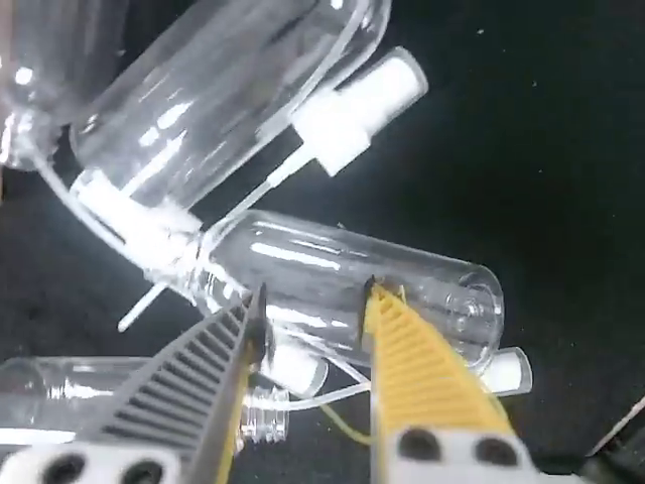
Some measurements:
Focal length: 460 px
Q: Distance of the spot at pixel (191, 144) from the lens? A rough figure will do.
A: About 6 in.
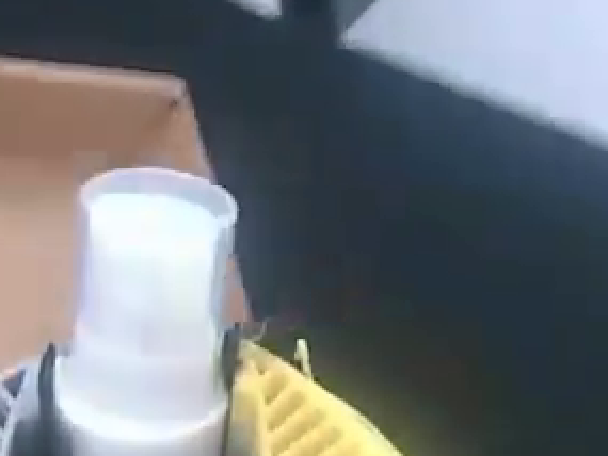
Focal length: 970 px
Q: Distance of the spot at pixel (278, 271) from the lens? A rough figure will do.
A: About 17 in.
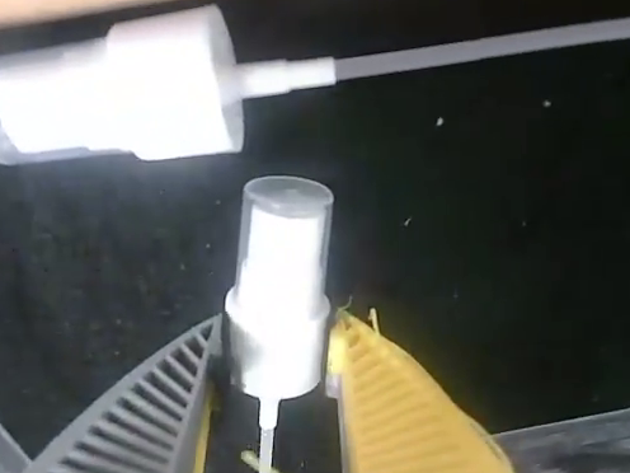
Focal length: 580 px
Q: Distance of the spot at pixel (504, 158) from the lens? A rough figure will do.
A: About 5 in.
